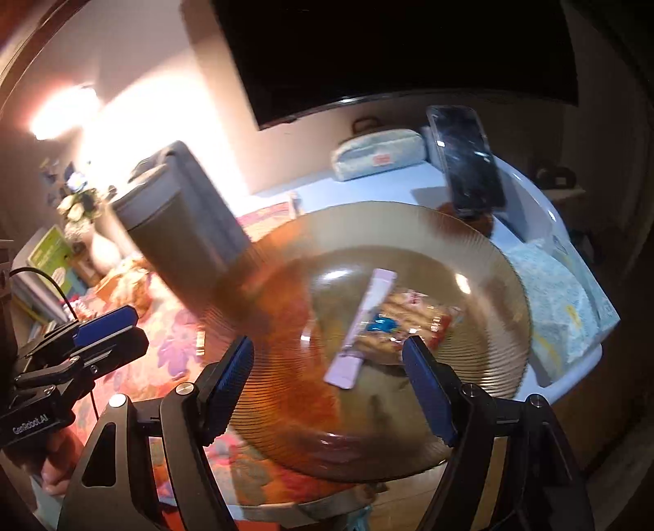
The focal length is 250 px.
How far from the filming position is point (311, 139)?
50.3 cm

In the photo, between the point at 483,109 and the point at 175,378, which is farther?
the point at 483,109

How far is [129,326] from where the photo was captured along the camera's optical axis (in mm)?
102

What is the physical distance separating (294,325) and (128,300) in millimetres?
318

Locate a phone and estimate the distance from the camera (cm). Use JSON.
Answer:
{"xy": [465, 158], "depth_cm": 25.1}

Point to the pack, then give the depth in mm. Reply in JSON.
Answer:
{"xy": [388, 327], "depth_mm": 197}

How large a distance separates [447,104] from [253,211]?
20.23 inches

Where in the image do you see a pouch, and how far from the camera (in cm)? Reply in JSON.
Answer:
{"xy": [379, 157], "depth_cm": 44.9}

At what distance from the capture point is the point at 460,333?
0.199 metres

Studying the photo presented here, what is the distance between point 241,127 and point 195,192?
12.93 inches

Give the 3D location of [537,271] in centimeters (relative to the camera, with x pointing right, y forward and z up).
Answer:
(18.6, 16.2, 0.1)

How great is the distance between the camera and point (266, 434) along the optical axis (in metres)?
0.141

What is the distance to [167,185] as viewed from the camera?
0.571 ft

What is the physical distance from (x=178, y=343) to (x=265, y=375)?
16.0 cm

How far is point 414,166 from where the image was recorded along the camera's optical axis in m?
0.464

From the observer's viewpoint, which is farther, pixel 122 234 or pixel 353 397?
pixel 122 234

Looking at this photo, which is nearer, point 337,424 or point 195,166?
point 337,424

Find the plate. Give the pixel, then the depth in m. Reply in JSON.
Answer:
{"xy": [470, 253], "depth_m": 0.216}

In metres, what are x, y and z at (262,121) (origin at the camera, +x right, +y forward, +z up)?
(-0.111, 0.374, 0.266)

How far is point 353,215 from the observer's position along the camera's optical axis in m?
0.285

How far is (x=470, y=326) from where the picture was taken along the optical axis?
20.0cm
